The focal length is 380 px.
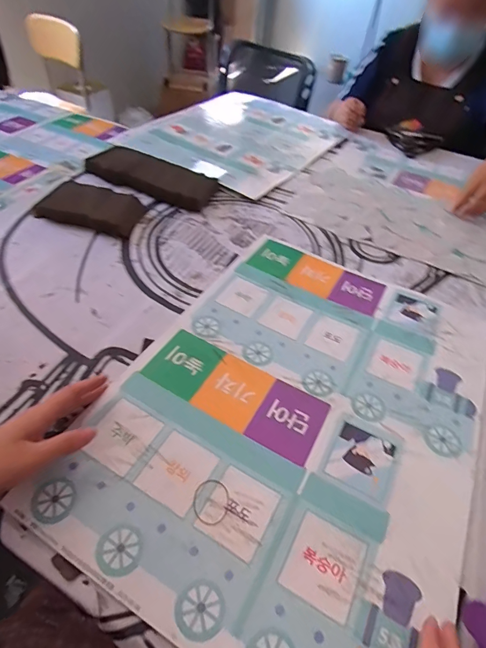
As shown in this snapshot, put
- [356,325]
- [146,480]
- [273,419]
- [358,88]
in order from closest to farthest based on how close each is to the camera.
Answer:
[146,480] → [273,419] → [356,325] → [358,88]

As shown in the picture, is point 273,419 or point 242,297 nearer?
point 273,419

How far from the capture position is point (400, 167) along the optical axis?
895mm

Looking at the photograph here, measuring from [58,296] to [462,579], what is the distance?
56.2cm

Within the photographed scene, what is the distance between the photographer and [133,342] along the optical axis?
480 mm

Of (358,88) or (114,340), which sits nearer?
(114,340)

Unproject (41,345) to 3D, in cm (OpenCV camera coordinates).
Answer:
(-25.4, 2.7, 47.5)

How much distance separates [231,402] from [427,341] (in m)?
0.28

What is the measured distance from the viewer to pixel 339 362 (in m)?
0.49

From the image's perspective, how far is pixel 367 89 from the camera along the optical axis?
1.13 m

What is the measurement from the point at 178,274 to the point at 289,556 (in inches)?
15.96

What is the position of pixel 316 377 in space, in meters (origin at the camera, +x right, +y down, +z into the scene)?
(0.091, 0.067, 0.469)

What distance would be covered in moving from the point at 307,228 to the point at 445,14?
66.4 cm

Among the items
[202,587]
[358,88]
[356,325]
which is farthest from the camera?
[358,88]

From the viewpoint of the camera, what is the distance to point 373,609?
0.31 metres

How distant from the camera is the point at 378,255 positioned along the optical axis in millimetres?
658

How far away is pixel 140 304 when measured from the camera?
53.2 centimetres

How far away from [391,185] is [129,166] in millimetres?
564

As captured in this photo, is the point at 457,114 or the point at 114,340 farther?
the point at 457,114

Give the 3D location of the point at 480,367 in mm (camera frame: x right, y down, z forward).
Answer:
(311, 56, 493)

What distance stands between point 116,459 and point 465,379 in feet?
1.39

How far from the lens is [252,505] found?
0.36 m

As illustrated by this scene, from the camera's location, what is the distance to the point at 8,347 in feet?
1.53
